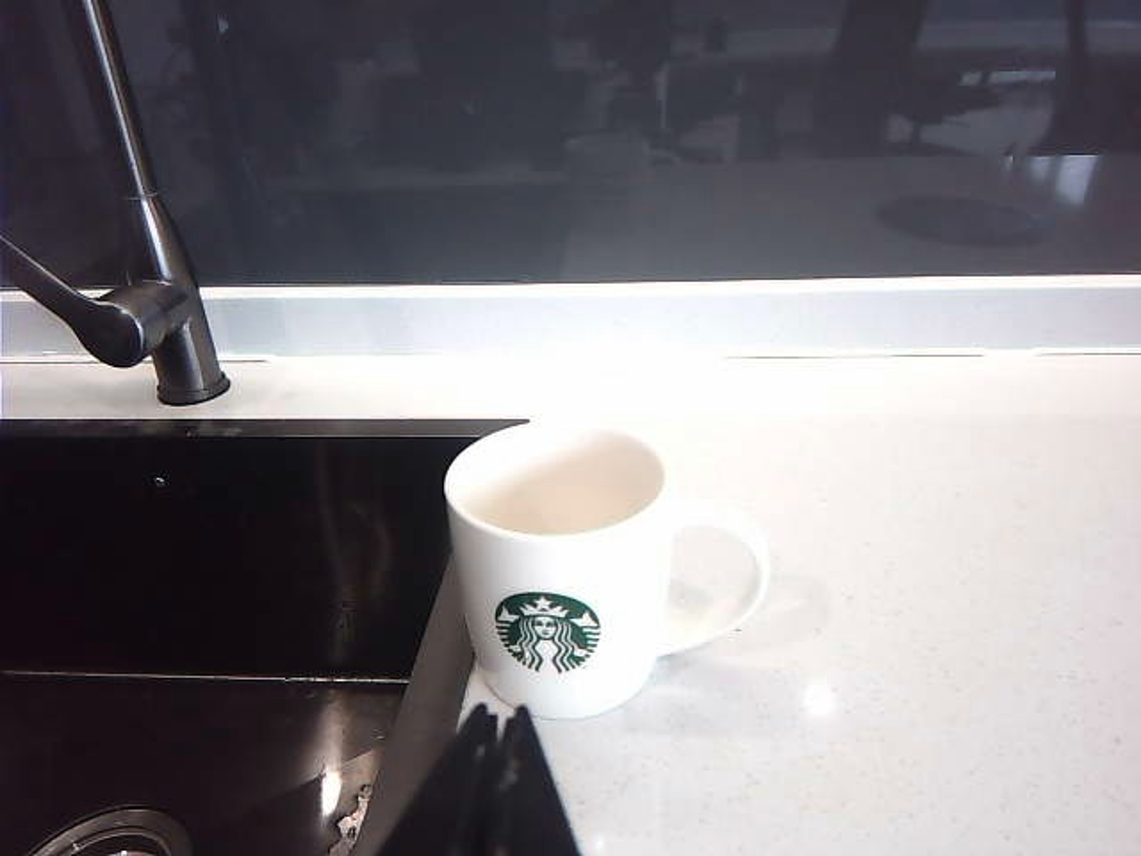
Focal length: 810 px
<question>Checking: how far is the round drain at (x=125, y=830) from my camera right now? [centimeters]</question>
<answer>Close to 50.1 cm.</answer>
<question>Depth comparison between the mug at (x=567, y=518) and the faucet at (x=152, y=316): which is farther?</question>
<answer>The faucet.</answer>
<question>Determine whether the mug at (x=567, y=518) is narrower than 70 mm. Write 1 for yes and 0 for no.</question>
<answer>0</answer>
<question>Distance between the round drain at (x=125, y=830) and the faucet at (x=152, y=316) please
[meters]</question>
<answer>That's roughly 0.319 m.</answer>
